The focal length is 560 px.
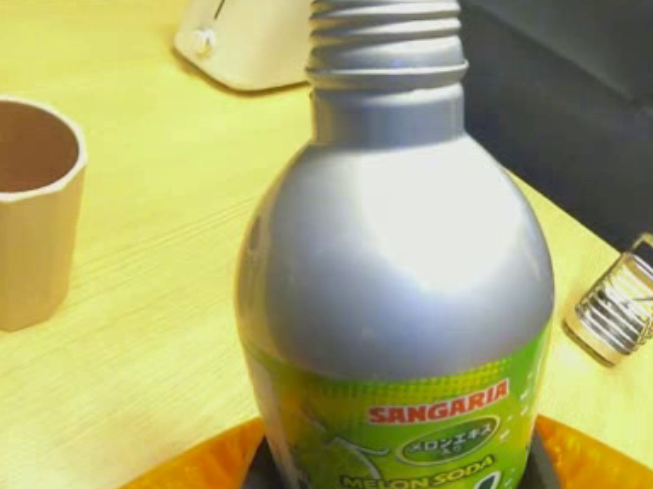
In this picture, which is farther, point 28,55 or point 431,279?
point 28,55

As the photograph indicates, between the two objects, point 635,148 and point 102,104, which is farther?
point 635,148

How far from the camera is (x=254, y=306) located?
3.72 inches

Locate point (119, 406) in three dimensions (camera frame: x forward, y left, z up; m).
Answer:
(0.260, 0.107, -0.095)

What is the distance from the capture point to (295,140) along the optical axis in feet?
1.803

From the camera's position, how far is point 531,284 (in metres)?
0.089

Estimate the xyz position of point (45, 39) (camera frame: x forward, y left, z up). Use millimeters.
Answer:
(557, 342, 264)

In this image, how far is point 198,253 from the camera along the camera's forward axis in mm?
373

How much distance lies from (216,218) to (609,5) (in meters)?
0.593

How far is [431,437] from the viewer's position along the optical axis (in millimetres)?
92

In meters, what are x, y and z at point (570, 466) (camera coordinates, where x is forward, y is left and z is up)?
(0.109, -0.053, -0.060)

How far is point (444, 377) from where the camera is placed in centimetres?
8.5

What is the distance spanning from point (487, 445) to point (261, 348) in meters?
0.048

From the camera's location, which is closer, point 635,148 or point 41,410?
point 41,410

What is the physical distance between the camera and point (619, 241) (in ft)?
2.305

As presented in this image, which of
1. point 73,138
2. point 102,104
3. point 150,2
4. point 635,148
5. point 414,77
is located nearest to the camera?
point 414,77

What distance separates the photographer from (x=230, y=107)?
550 mm

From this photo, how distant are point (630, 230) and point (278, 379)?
731mm

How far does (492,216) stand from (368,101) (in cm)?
3.0

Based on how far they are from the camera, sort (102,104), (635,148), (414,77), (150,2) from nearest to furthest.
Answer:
1. (414,77)
2. (102,104)
3. (635,148)
4. (150,2)

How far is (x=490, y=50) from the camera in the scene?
0.728 metres

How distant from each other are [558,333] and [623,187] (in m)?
0.361
